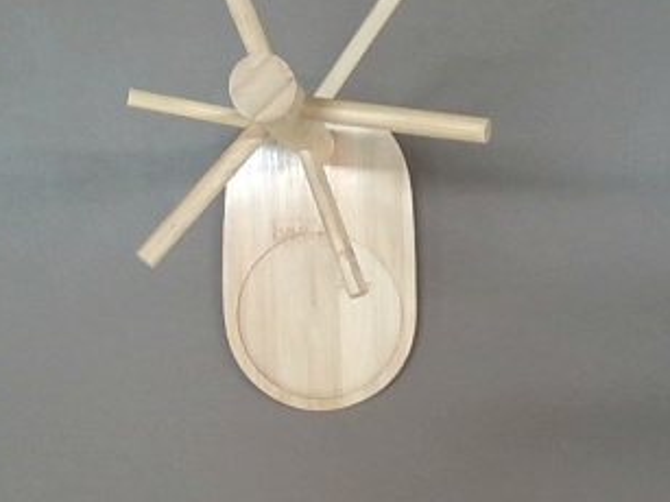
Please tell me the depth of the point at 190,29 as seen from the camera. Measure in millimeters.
approximately 611 millimeters

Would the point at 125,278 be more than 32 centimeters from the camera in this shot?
yes

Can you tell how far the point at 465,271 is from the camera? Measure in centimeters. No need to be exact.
approximately 61 centimeters

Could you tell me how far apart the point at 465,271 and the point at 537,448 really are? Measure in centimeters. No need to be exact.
approximately 14 centimeters

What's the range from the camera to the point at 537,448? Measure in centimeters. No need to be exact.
approximately 61 centimeters

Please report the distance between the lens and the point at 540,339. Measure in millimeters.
approximately 608 millimeters

